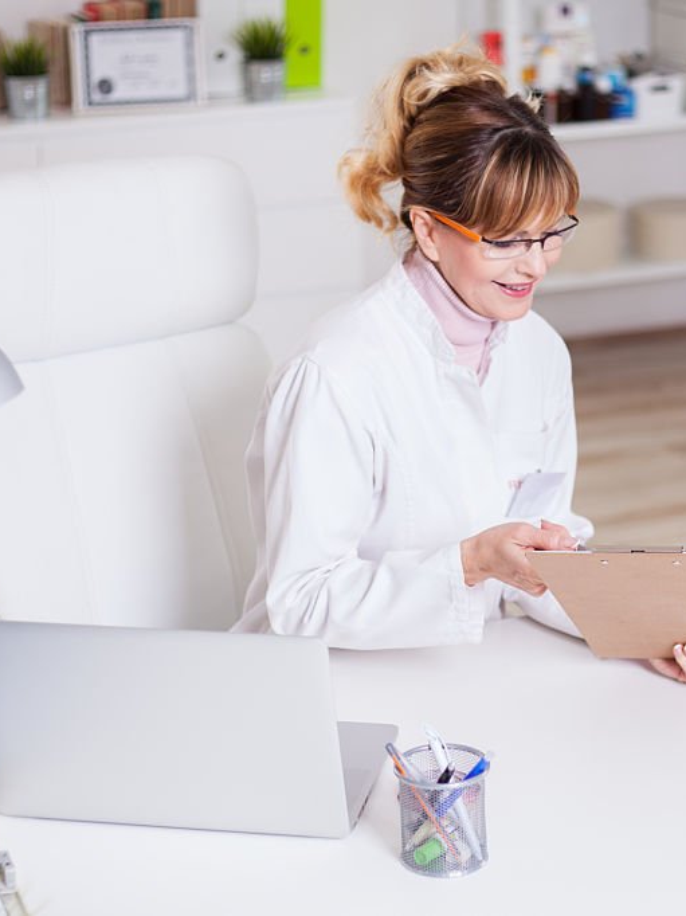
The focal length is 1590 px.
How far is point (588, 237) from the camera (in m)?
4.875
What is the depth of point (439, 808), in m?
1.430
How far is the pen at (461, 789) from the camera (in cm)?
141.5
